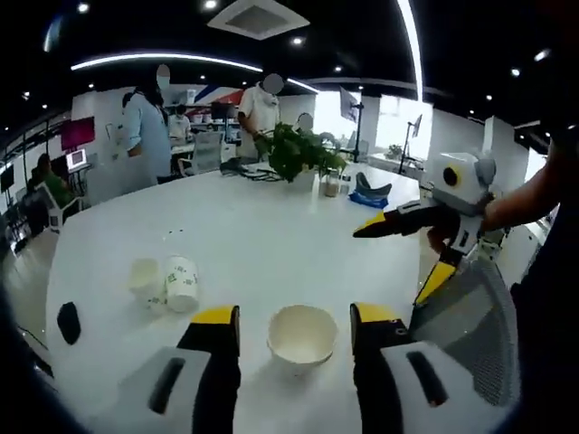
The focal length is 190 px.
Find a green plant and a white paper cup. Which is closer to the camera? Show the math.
Green plant: at (294, 151), depth ≈ 73.5 cm
White paper cup: at (317, 334), depth ≈ 18.8 cm
Comparison: 18.8 < 73.5
Closer: white paper cup
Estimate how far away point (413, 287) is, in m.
0.36
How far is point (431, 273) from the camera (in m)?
0.14
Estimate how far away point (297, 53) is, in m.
3.14
